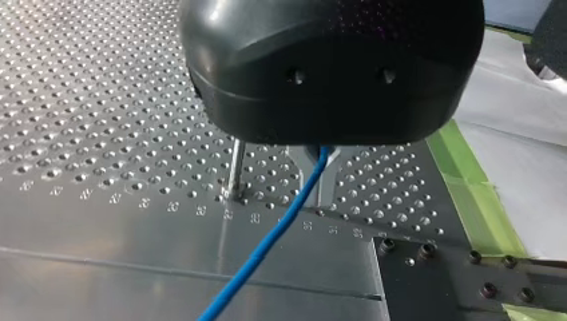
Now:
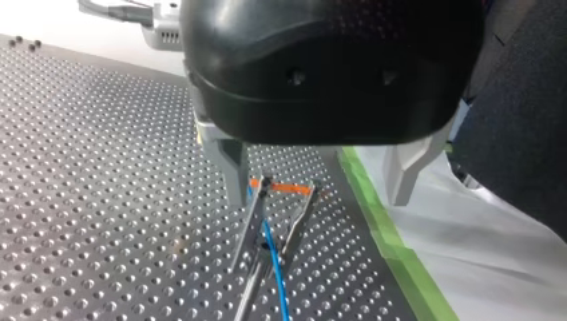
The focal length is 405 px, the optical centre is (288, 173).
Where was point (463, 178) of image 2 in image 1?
[540, 71]
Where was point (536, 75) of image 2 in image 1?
out of view
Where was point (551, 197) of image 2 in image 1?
out of view
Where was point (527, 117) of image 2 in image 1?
out of view
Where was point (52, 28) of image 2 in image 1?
out of view
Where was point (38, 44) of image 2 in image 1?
out of view
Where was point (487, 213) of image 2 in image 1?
[554, 99]
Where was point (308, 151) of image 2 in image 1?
hidden
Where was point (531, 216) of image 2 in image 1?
out of view
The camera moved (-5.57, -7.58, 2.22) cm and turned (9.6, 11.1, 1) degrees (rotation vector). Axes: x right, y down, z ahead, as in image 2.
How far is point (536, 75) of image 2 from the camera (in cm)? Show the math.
Match in image 1: out of view, so can't triangulate
Depth ≈ 72.9 cm
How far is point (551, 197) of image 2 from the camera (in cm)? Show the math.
Match in image 1: out of view, so can't triangulate
Depth ≈ 71.7 cm
